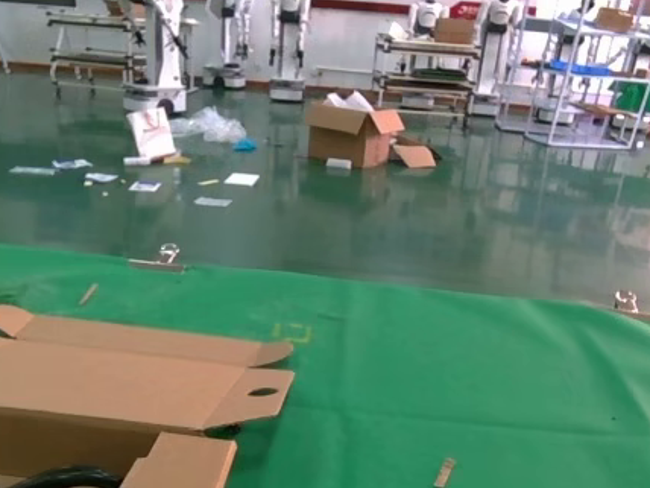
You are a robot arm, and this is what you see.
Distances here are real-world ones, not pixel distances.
[request] distance the spot at column 260, row 209 and the spot at column 167, row 47
[reply] 2.60 m
[request] Looking at this photo, what's the depth of the spot at column 167, row 47?
[reply] 5.23 m
[request] From the viewpoint of this shot, is the spot at column 292, row 161 under 2 m away? Return a boolean.
[reply] False
[request] Does the spot at column 518, row 209 sit beyond the 7 m mark from the camera? Return a boolean.
[reply] False
[request] Please tell me the depth of the spot at column 260, row 209 as seen from the camera.
[reply] 3.36 m
[request] At what distance from the camera does the spot at column 356, row 47 appear?
[reply] 5.92 m
